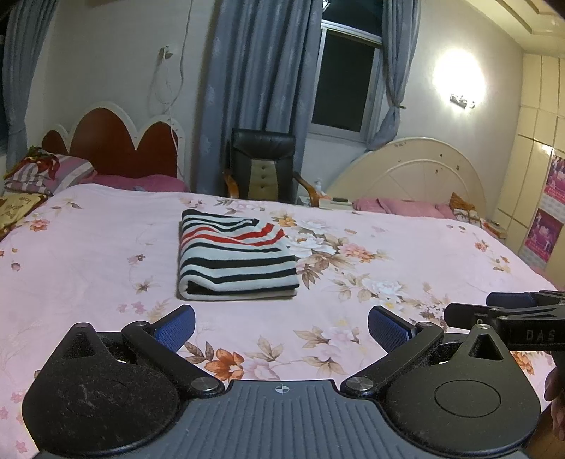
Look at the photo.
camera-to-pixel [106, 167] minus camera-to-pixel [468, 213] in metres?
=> Just about -0.49 metres.
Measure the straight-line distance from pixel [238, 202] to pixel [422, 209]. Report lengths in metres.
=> Just about 1.88 metres.
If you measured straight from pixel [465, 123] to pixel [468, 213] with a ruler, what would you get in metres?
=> My estimate is 0.91 metres.
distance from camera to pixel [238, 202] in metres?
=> I'd estimate 0.82 metres.
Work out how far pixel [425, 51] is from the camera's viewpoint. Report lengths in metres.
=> Estimated at 1.58 metres.
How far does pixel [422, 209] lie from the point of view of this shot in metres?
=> It's about 2.11 metres away.
